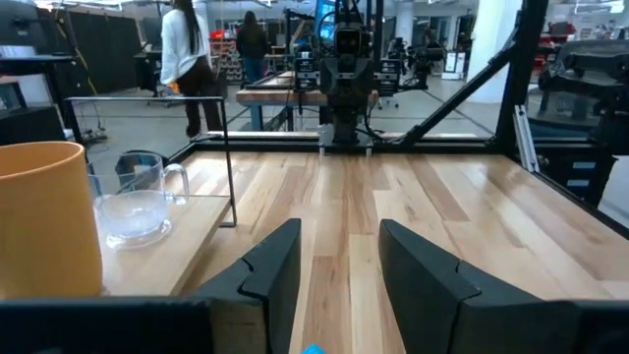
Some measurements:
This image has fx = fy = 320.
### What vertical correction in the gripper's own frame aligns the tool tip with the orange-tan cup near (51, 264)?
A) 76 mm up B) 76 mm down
B

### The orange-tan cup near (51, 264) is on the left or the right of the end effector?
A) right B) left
B

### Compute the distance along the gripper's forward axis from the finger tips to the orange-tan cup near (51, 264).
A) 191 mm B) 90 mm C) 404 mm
B

